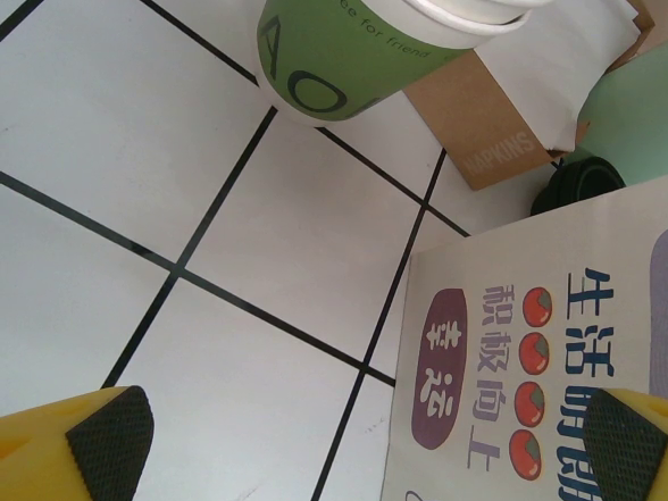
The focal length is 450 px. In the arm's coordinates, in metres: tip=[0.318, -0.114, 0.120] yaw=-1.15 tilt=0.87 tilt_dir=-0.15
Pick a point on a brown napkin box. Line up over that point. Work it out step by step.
Brown napkin box: pixel (489, 128)
Where the gripper would land: (219, 382)
Offset right in the picture ≈ 0.127 m
Offset up in the picture ≈ 0.132 m
Picture right, in the arm's axes = (cos(yaw), sin(yaw)) = (cos(-1.15), sin(-1.15)) = (0.408, -0.913)
Picture up, in the arm's axes = (-sin(yaw), cos(yaw)) = (0.913, 0.408)
Move = offset right × picture right + offset up × picture up = 0.127 × (0.408, -0.913) + 0.132 × (0.913, 0.408) = (0.172, -0.062) m
New position = tip + move = (0.318, -0.114) + (0.172, -0.062) = (0.490, -0.176) m
Length of the move = √(0.172² + (-0.062)²) = 0.183 m
Lined up before the move (within 0.02 m)? 0.183 ≥ 0.02, so no
